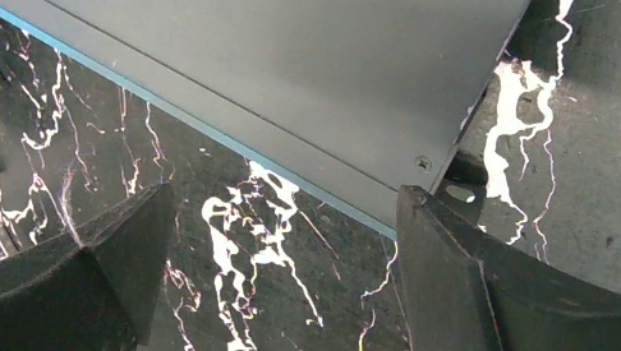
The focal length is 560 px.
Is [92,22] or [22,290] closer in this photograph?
[22,290]

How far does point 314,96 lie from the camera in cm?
18.4

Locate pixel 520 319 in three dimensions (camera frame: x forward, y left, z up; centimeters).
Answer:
(6.6, -2.4, -1.7)

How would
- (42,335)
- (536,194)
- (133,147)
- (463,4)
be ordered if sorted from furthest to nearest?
(133,147)
(536,194)
(463,4)
(42,335)

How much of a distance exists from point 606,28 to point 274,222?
0.572 feet

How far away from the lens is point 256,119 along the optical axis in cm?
20.1

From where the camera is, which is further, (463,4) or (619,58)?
(619,58)

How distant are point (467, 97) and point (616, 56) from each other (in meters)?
0.06

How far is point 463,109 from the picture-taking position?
163 millimetres

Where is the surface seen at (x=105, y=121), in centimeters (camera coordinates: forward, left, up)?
(31.0, 11.6, 3.0)

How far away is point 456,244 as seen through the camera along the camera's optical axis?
0.325ft

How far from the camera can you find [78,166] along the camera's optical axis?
34.2 cm

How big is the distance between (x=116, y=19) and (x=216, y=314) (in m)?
0.20

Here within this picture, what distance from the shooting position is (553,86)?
19.0 cm

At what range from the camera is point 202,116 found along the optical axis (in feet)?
0.70

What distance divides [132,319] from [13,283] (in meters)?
0.04

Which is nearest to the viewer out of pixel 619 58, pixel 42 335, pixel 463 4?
pixel 42 335

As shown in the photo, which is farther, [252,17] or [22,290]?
[252,17]

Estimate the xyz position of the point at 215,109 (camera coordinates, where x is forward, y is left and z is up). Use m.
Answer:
(0.208, 0.036, 0.025)

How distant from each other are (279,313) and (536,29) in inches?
8.16

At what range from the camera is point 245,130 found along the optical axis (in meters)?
0.21

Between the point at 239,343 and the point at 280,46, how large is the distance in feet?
0.74

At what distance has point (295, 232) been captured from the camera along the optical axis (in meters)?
0.28
